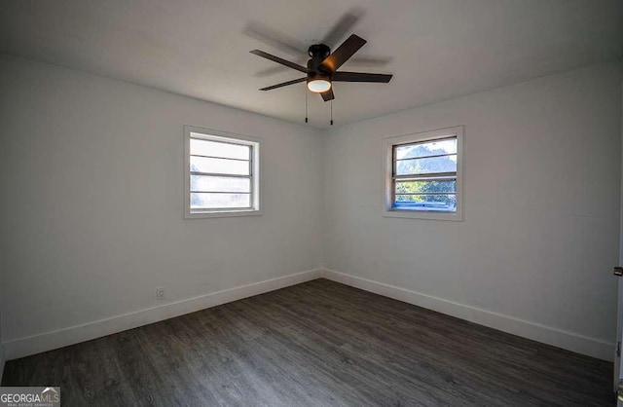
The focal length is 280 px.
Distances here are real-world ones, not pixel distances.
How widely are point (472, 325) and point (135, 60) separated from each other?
4272mm

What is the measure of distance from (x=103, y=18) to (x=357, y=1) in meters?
1.70

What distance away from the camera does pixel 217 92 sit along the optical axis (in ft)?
10.4

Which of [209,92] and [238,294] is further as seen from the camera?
[238,294]

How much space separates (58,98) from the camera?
2.58 metres

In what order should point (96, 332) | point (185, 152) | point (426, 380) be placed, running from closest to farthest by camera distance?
point (426, 380) → point (96, 332) → point (185, 152)

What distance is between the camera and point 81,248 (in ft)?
8.85

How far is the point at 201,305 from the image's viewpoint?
11.5ft

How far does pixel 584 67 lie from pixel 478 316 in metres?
2.64

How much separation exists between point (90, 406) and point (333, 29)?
3045 millimetres

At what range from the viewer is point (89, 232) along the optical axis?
2736mm

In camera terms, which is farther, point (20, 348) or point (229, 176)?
point (229, 176)

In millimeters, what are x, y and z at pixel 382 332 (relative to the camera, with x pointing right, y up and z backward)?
(736, -1346, -2939)

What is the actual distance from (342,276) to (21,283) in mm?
3753

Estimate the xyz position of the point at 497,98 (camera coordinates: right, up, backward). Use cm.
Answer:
(200, 112, -302)

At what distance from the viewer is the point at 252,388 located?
2.07 meters

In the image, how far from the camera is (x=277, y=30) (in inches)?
79.5

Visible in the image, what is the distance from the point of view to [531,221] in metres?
2.84

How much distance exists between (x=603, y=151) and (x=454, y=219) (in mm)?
1400

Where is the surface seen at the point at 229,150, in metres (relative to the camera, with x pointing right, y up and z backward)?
(-1.14, 0.73, -3.90)

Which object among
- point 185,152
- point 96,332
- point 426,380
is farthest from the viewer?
point 185,152

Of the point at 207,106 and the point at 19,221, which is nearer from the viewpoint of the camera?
the point at 19,221

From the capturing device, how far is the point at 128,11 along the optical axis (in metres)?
1.83
